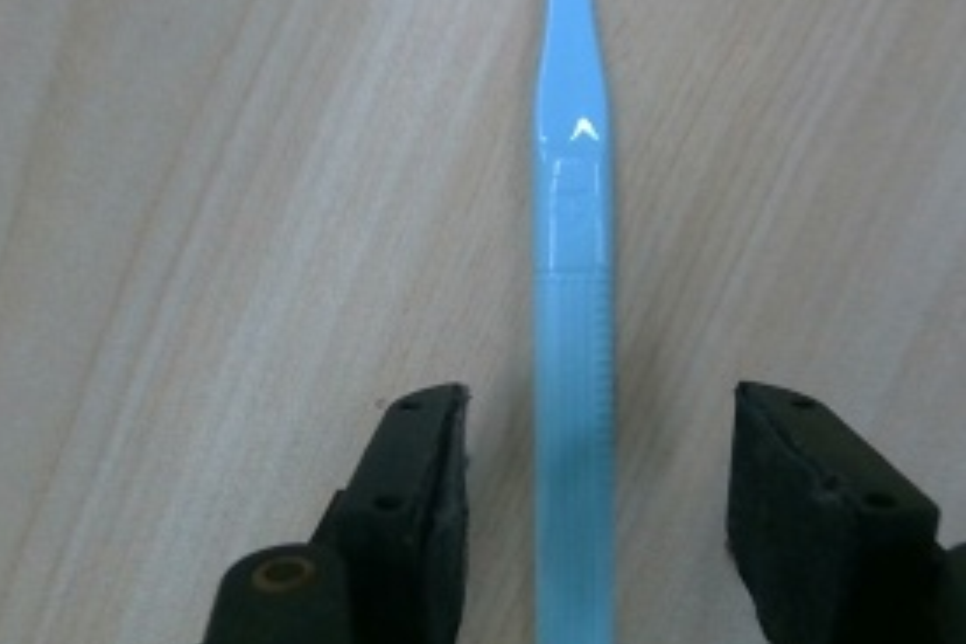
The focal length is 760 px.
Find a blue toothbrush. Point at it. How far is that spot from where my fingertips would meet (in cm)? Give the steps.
Where the fingertips would meet: at (604, 439), depth ≈ 11.4 cm
Blue toothbrush: at (575, 404), depth ≈ 12.7 cm
Ahead = object depth − fingertip depth = 12.7 − 11.4 = 1.3 cm
Right of the fingertips ≈ -0.4 cm
Down from the fingertips ≈ -0.5 cm
Total distance = √(ahead² + right² + down²) = √(1.3² + (-0.4)² + (-0.5)²) = 1.4 cm
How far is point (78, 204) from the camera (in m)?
0.129
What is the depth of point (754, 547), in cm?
9.5
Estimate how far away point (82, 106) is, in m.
0.127
